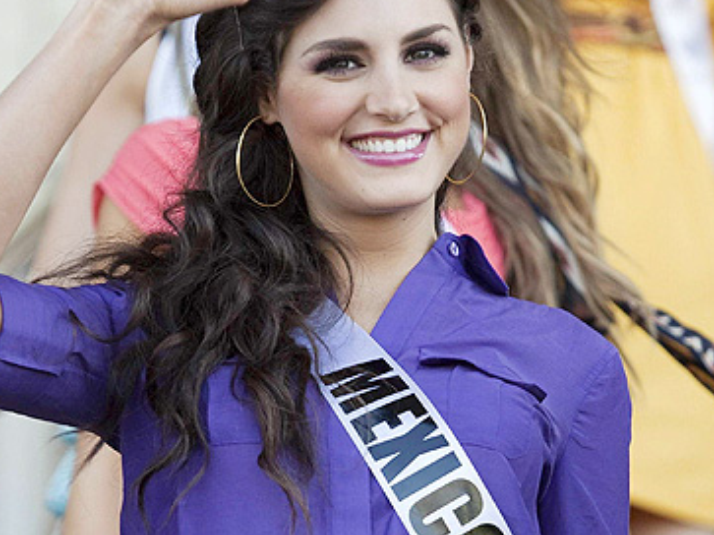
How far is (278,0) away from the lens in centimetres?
419

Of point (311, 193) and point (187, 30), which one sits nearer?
point (311, 193)

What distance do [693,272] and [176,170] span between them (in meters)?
1.79

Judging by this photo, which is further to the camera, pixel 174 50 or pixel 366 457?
pixel 174 50

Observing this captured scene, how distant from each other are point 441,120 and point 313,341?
30 centimetres

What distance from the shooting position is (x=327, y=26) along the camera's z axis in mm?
4139

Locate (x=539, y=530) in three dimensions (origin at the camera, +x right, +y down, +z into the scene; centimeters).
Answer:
(19, 27, 404)

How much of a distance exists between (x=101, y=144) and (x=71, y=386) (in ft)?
7.34

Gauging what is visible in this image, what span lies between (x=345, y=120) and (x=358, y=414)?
0.34 meters

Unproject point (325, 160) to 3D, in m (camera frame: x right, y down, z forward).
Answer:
(-0.03, -0.12, 4.16)

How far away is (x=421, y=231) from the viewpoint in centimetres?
434

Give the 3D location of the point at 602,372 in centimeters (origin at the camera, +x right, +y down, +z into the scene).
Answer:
(26, 11, 415)

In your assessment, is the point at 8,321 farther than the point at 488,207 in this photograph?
No

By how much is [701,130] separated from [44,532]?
6.99 feet

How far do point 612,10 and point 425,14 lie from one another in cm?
275

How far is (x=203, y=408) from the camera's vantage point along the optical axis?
12.9 ft

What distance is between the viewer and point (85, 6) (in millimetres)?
3906

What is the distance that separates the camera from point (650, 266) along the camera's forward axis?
667 cm

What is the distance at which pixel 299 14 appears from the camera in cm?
417

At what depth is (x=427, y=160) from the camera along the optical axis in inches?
164

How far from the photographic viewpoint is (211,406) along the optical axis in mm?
3935
